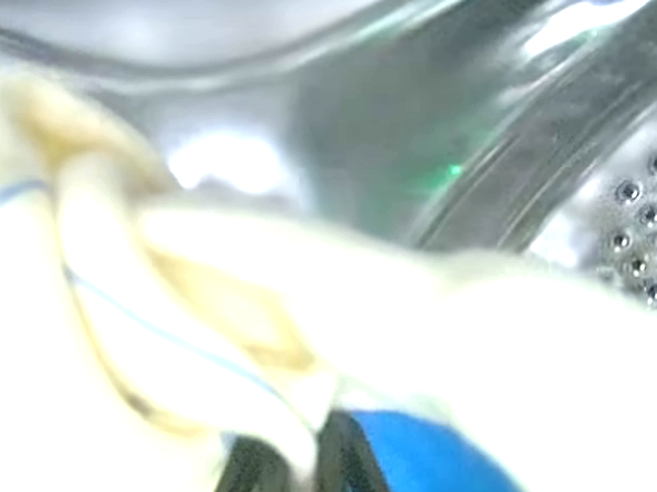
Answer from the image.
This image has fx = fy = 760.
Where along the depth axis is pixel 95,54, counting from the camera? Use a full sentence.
The distance between the camera and pixel 95,54 comes out to 24.1 centimetres.
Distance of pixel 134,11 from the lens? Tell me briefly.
The distance between the lens and pixel 134,11 is 24.0 centimetres.
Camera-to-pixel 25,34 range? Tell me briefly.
From the lens, pixel 25,34 is about 23.7 centimetres away.
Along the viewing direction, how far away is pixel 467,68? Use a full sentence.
The distance between the camera and pixel 467,68 comes out to 25.2 centimetres.
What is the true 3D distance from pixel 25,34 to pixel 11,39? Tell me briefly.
distance from pixel 25,34 to pixel 11,39 is roughly 0.5 centimetres
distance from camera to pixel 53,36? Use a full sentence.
Relative to the camera, pixel 53,36 sits at a depth of 23.9 centimetres.
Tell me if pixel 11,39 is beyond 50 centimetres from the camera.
No.
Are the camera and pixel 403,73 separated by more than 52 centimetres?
No.
